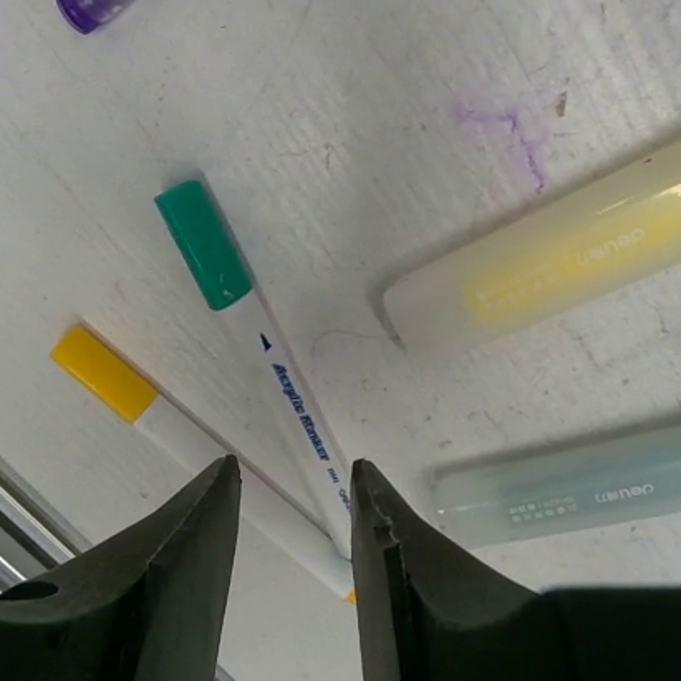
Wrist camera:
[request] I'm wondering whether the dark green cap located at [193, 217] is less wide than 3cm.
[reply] yes
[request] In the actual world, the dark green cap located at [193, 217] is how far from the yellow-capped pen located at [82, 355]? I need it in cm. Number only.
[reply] 5.6
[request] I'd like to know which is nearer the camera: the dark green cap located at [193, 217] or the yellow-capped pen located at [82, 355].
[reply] dark green cap
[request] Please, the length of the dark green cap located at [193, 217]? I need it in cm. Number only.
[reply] 3.0
